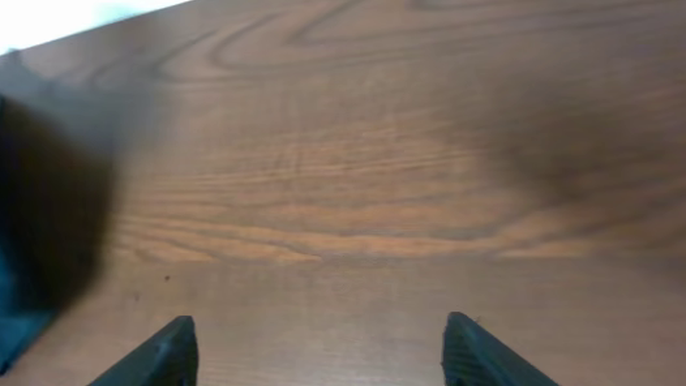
Estimate how far from the lens the surface at (342, 33) is. Round it.
Answer: 45 cm.
Estimate how far from the lens the surface at (14, 351) is. Round it.
Answer: 43 cm.
Estimate how far from the lens the surface at (642, 339) is. Round it.
Answer: 28 cm.
Estimate how far from the lens the surface at (504, 68) is. Round it.
Answer: 37 cm.
Estimate how far from the lens the surface at (251, 170) is. Round it.
Answer: 42 cm.
Estimate how far from the lens the surface at (650, 305) is. Round it.
Answer: 28 cm.
If I'm looking through this camera, how far away is the surface at (77, 153)? Round it.
Answer: 52 cm.
